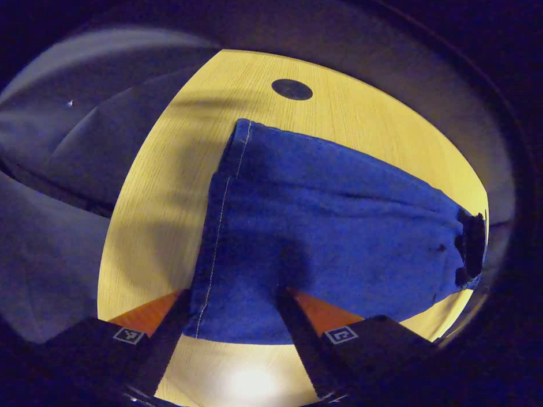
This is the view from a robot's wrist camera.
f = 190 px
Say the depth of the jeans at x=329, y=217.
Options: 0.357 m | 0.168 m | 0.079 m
0.168 m

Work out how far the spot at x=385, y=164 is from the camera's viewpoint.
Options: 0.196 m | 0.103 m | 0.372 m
0.196 m

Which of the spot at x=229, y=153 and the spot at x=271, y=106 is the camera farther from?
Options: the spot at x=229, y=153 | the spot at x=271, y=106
the spot at x=271, y=106

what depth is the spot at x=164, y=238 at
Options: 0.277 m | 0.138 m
0.138 m

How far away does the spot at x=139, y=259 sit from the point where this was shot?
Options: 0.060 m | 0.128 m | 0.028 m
0.128 m

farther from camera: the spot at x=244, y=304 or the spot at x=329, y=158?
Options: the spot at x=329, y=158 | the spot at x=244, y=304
the spot at x=329, y=158

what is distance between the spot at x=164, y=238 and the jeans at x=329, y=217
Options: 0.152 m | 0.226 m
0.152 m

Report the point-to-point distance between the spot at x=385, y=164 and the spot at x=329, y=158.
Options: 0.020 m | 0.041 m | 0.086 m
0.086 m

